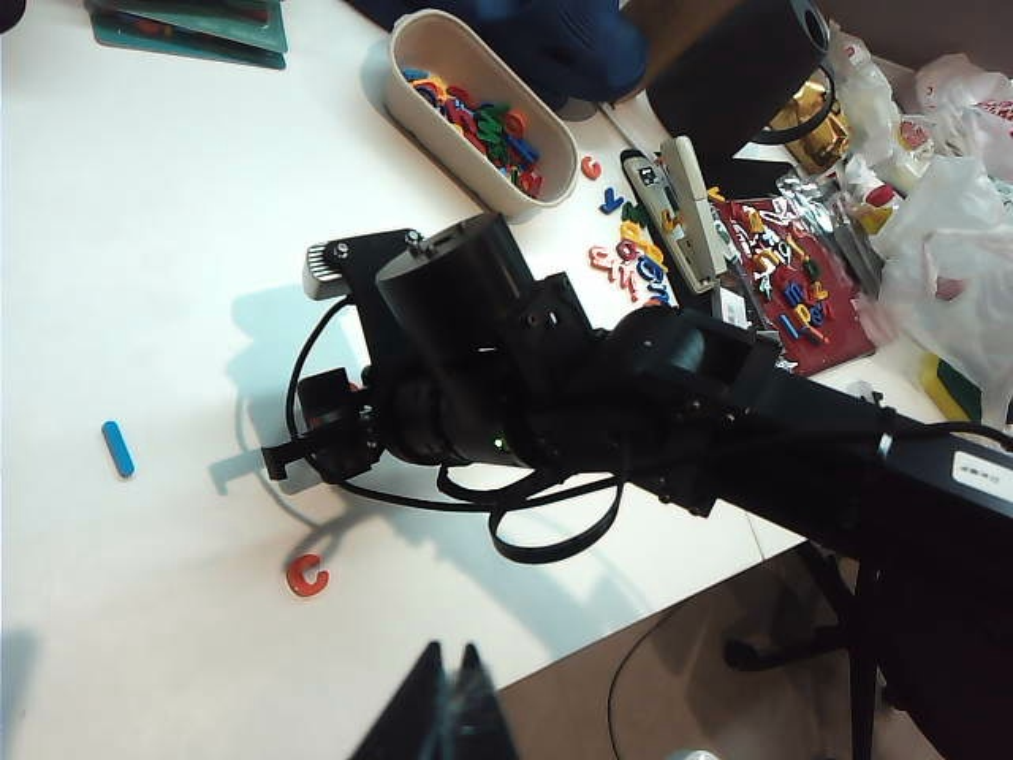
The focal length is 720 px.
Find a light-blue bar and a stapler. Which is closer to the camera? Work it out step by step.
Light-blue bar: pixel (119, 448), depth ≈ 39.3 cm
Stapler: pixel (689, 197), depth ≈ 73.3 cm
Comparison: 39.3 < 73.3
Closer to the camera: light-blue bar
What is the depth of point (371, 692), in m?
0.428
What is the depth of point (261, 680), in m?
0.398
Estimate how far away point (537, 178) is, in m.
0.658
